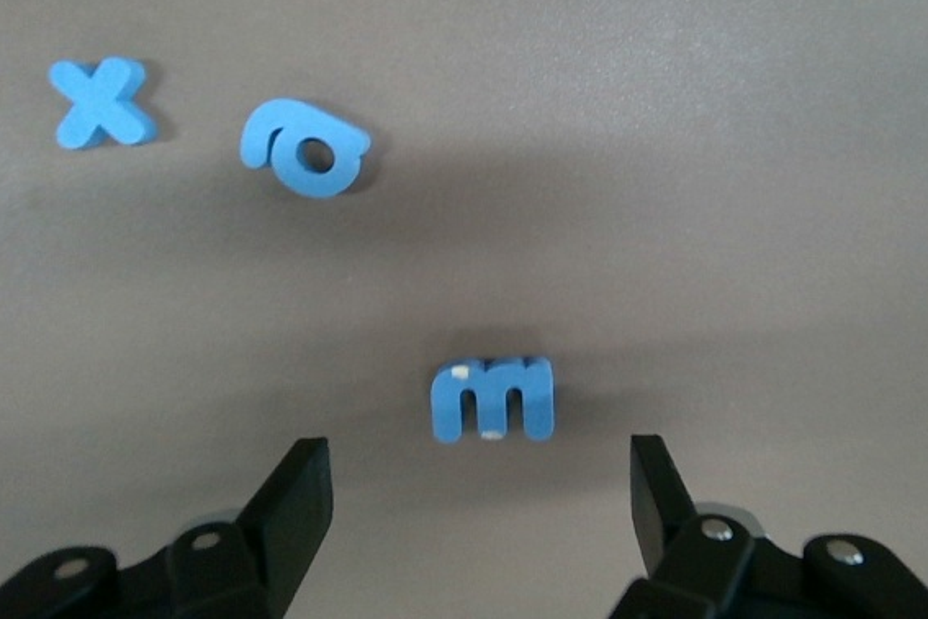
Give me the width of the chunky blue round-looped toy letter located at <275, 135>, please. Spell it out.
Two centimetres.

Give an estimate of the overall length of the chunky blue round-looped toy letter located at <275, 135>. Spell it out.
Three centimetres.

